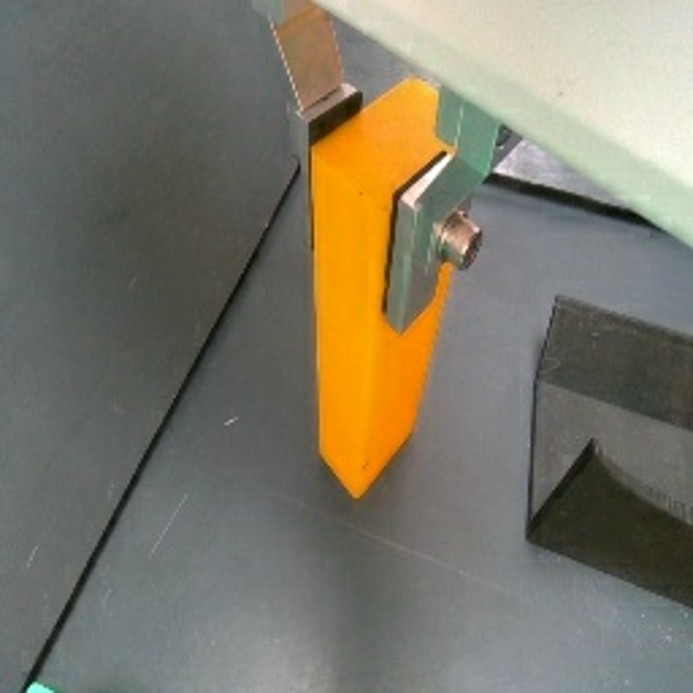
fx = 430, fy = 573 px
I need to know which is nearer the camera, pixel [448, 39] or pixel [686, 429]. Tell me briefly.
Going with pixel [448, 39].

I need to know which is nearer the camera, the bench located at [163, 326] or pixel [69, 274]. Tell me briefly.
Going with pixel [69, 274].

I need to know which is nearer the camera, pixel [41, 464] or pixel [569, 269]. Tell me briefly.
Going with pixel [41, 464].

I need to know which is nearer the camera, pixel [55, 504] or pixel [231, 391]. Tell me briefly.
Going with pixel [55, 504].

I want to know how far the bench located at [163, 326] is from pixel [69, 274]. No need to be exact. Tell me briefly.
Best guess: 5 cm.

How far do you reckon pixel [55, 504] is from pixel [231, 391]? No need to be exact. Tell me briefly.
Best guess: 10 cm.

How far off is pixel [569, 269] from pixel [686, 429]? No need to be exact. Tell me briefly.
Roughly 11 cm in a straight line.

